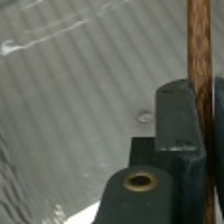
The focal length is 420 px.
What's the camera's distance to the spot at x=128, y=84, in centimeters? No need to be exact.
It's 25 cm away.
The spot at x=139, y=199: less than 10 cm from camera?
yes
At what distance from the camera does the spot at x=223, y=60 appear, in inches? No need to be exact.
Roughly 10 in from the viewpoint.
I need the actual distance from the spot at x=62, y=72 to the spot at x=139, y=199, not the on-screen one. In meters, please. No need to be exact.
I'd say 0.20 m.
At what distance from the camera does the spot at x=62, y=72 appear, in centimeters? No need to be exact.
The depth is 26 cm.
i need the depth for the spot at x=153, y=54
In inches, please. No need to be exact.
The spot at x=153, y=54 sits about 10 in away.
